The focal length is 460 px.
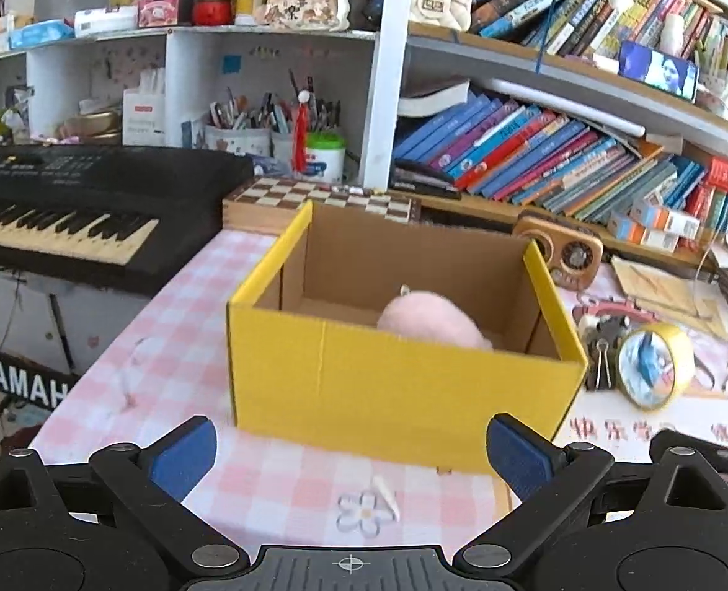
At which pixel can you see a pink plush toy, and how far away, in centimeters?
(433, 323), 38.8 centimeters

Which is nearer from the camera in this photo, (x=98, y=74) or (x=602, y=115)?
(x=602, y=115)

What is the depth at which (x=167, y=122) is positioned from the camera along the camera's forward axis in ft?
2.658

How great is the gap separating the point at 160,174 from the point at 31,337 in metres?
0.796

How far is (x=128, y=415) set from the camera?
33.4 centimetres

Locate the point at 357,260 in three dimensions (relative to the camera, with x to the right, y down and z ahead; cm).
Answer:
(-0.7, -3.7, 49.0)

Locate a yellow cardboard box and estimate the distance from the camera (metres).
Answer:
[402,389], 0.298 metres

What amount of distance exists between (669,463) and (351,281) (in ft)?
1.430

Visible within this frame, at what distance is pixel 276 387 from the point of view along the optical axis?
1.031 feet

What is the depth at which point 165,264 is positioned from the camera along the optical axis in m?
0.538

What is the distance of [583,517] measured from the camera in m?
0.073

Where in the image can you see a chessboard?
(327,197)

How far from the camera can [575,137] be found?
750 mm

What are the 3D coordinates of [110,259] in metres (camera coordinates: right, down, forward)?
(-0.325, -0.048, 0.530)

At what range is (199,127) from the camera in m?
0.886

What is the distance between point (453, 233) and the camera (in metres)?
0.460

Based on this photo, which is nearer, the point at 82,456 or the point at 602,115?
the point at 82,456

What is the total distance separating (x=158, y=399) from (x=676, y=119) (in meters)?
1.047

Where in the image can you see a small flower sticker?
[361,510]

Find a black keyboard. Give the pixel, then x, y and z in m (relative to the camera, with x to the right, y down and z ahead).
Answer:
(42, 210), at (-0.530, -0.146, 0.624)

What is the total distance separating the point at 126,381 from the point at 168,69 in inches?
25.68
